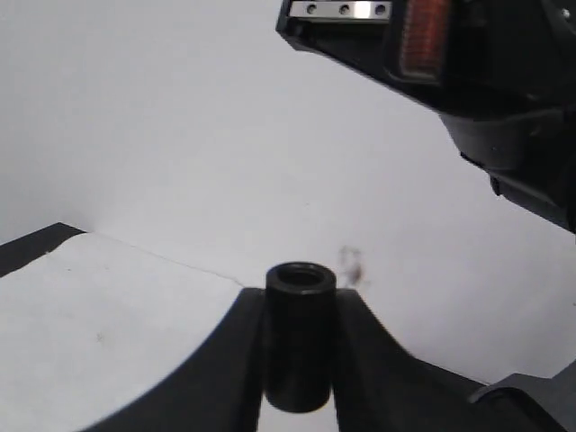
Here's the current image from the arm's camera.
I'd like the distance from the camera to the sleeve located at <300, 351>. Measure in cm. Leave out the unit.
10.3
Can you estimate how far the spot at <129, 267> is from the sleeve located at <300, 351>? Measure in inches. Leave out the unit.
27.4
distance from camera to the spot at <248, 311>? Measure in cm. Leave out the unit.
9.9
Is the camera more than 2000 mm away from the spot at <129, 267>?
no
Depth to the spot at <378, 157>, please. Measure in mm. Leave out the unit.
605
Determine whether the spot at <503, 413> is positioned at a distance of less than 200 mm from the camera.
no
